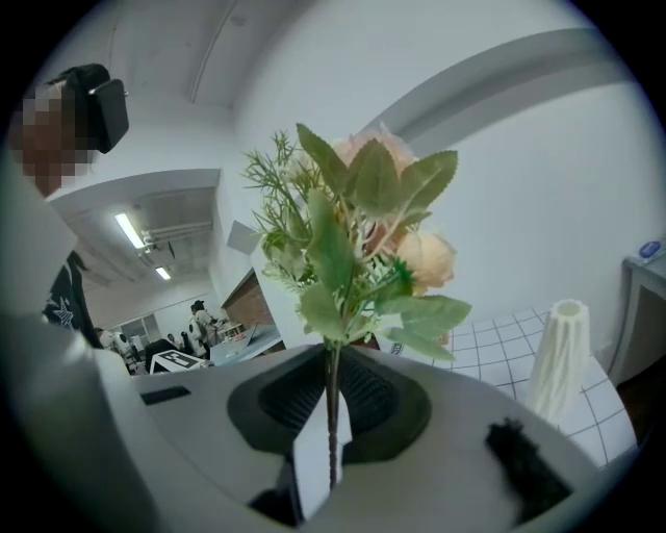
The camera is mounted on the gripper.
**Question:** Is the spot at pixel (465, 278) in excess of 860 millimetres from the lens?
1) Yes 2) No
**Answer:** 2

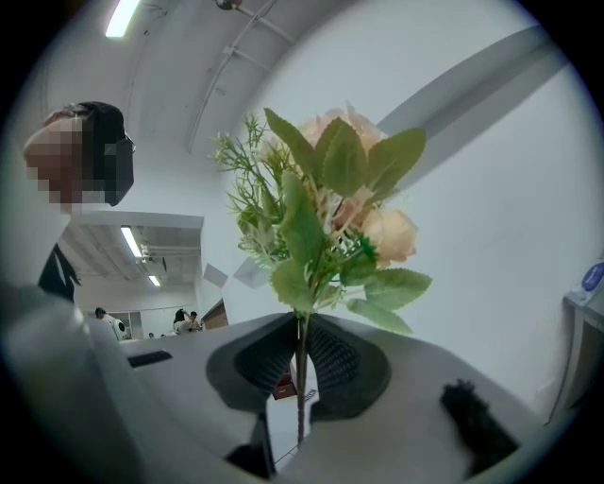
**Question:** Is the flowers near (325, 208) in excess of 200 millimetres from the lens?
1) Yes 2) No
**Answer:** 2

